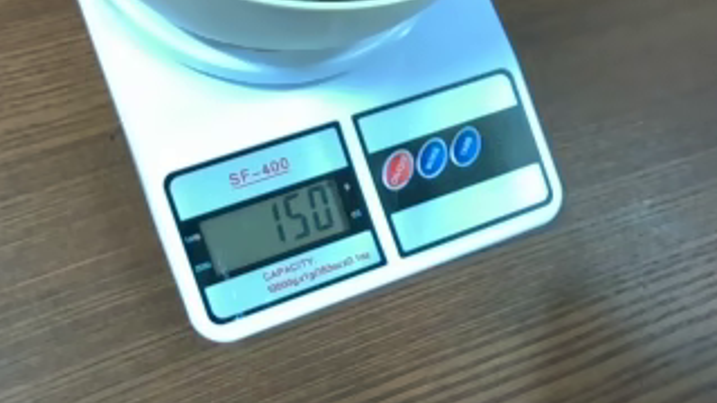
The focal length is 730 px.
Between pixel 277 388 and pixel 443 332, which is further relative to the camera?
pixel 443 332

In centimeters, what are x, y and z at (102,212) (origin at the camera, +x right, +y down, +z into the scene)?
(-9.5, 0.4, 26.2)

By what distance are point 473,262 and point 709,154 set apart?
0.403 feet

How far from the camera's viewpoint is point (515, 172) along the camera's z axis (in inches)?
11.32

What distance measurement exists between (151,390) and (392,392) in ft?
0.292

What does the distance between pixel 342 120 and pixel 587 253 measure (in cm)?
11.8

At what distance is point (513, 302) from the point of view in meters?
0.295

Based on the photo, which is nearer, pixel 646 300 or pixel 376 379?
pixel 376 379

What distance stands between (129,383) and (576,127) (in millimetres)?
210

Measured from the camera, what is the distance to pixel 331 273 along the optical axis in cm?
26.2

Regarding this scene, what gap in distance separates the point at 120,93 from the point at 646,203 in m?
0.219

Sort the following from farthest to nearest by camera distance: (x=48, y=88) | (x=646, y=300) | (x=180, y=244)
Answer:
(x=646, y=300), (x=48, y=88), (x=180, y=244)

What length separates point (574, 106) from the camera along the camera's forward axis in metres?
0.324

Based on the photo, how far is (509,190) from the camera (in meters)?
0.286

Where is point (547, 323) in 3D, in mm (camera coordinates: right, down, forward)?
(74, 49, 297)

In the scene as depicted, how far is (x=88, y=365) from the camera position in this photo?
0.248 meters

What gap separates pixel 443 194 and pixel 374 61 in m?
0.056

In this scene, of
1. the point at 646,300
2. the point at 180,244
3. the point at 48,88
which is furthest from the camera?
the point at 646,300

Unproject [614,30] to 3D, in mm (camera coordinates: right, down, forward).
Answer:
(112, -75, 339)

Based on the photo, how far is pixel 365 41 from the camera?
0.244 meters

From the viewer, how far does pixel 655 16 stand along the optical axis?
1.134ft

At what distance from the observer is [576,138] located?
0.321 m
